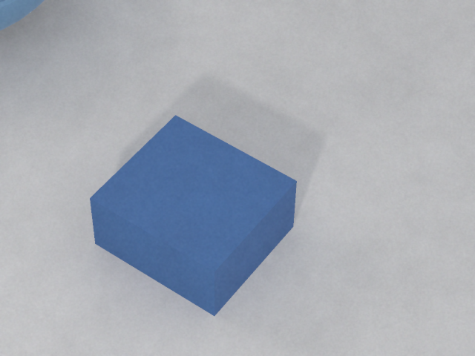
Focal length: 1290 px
Query: How wide is the block where the fingers would close on it? Roughly is fine.
Result: 7 cm
